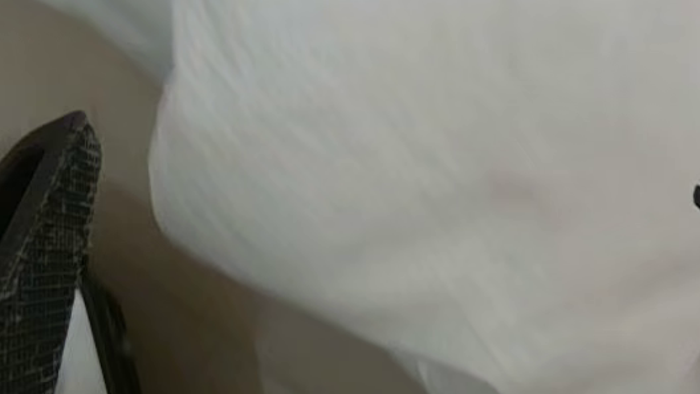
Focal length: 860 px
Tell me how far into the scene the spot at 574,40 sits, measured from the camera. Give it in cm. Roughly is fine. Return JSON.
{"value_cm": 28}
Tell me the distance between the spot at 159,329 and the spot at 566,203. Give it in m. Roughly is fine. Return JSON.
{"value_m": 0.63}
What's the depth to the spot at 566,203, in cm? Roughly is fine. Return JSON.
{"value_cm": 30}
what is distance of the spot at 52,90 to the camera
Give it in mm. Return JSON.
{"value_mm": 905}
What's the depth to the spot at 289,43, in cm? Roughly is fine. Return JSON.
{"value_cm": 32}
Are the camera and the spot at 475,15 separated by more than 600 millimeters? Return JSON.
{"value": false}
